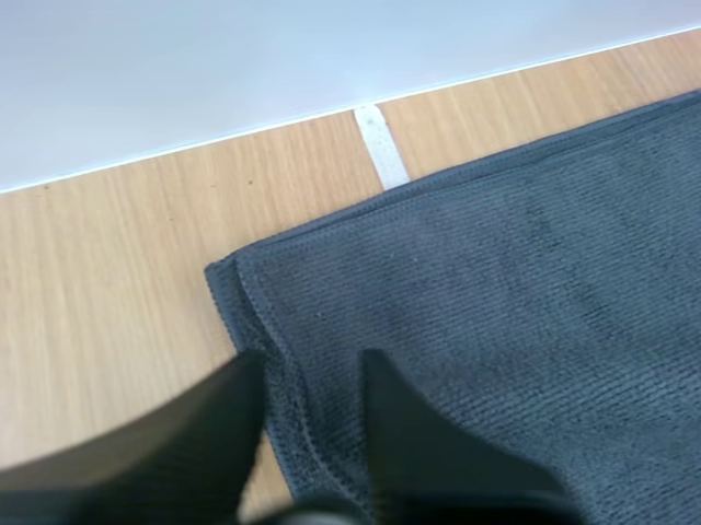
Depth reading at the towel near [526, 329]?
approximately 16.1 centimetres
Tell me the distance between the spot at pixel [338, 319] and the towel near [526, 329].
approximately 7.1 centimetres
what depth is the spot at pixel [615, 261] at
approximately 17.2 centimetres
Can you estimate how far the spot at pixel [615, 261] is from the spot at pixel [219, 147]?
approximately 16.4 centimetres
What's the z-distance of the spot at pixel [138, 195] from the camera?
approximately 15.7 centimetres
distance camera the spot at pixel [219, 147]
approximately 16.4 centimetres
Is the spot at pixel [146, 422] more in the foreground than the spot at pixel [338, 319]? Yes or no?
yes
